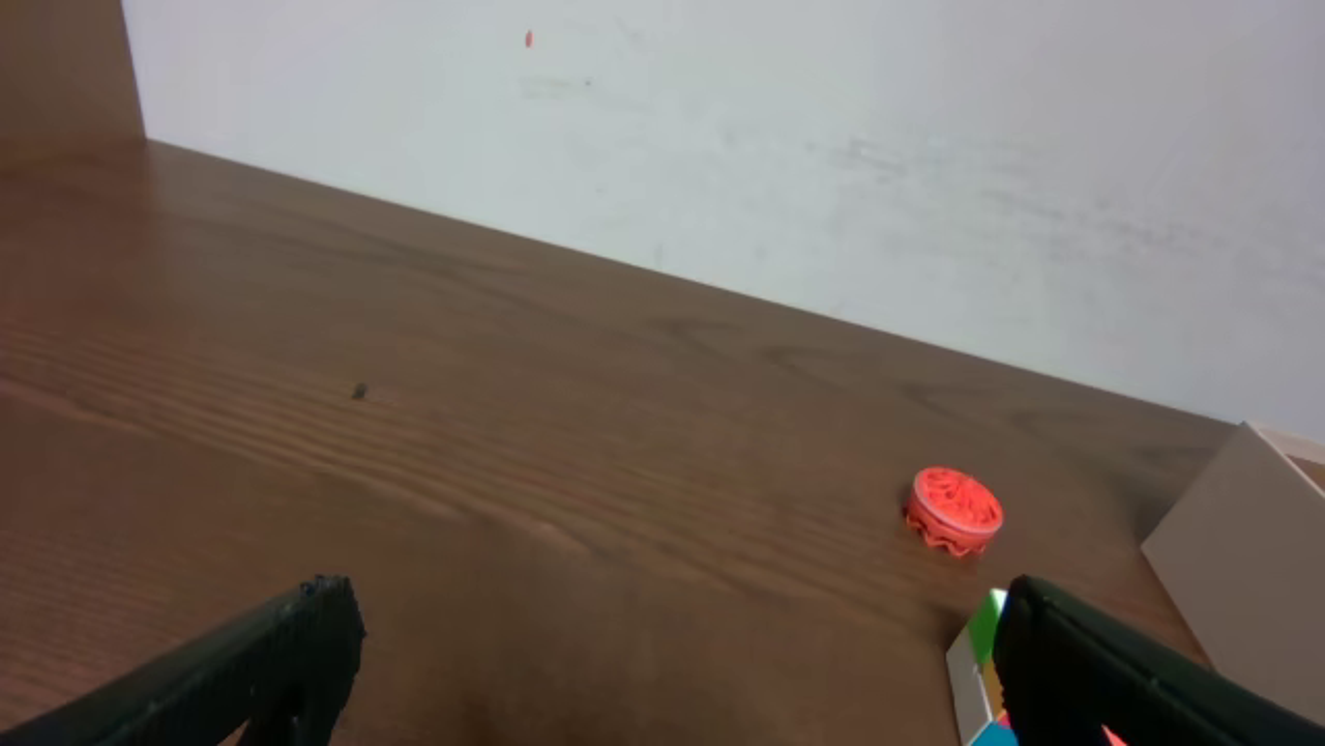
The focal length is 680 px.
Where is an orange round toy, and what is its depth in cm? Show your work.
Location: (955, 510)
Edge pixels: (911, 496), (996, 527)
Apparent span = sqrt((996 - 911)**2 + (527 - 496)**2) = 90 px
Actual span ~ 4.8 cm
Distance = focal length * actual span / apparent span = 680 * 4.8 / 90 = 36.3 cm
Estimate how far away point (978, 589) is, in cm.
36.2
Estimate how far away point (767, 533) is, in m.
0.363
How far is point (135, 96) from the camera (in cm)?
59.5
